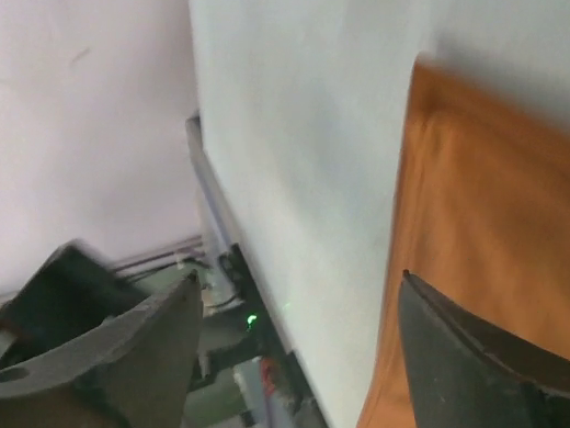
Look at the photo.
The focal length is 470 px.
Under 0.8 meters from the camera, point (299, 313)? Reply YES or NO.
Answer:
YES
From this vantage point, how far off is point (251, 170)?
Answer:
0.408 meters
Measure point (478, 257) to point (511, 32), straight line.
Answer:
0.063 meters
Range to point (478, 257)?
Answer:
0.141 meters
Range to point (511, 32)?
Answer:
0.118 meters
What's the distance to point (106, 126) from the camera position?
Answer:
0.626 meters
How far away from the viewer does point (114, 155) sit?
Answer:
0.666 meters
